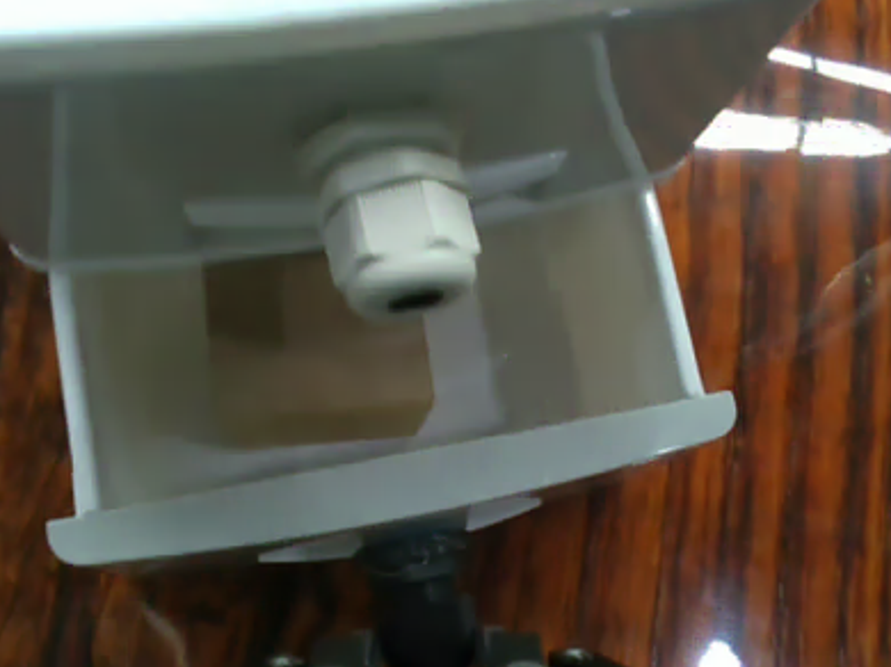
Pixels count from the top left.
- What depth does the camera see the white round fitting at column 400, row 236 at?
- Its depth is about 0.194m.
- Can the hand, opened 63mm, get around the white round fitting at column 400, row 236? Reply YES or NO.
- YES
